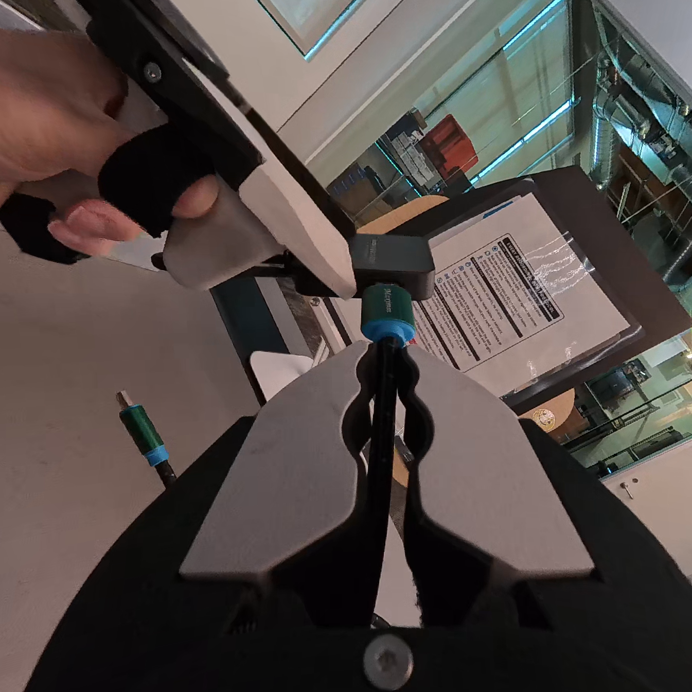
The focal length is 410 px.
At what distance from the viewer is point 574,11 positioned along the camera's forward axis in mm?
3727

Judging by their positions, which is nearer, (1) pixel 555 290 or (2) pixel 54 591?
(2) pixel 54 591

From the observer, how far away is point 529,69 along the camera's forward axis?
165.70 inches

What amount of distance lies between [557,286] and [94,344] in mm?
496

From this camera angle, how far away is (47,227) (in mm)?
197

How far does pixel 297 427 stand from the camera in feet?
0.309

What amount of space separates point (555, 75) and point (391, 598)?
551.5 centimetres

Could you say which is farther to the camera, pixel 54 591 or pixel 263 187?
pixel 54 591

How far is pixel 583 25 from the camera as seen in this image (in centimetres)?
381.0

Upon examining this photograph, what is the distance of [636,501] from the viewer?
3204mm

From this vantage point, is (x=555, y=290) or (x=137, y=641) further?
(x=555, y=290)

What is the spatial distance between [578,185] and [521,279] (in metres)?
0.213

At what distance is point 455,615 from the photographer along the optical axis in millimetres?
304

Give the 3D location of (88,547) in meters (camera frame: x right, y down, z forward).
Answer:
(-0.186, 0.150, 0.320)

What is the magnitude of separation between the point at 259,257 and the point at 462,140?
173.15 inches

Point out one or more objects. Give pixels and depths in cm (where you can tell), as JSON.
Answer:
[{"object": "plug", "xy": [384, 307], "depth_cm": 15.0}, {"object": "switch", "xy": [397, 262], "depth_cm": 17.5}, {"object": "cable", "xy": [381, 425]}]

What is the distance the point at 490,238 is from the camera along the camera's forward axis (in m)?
0.507

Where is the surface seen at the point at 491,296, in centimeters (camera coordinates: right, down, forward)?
(17.9, -5.9, 48.8)
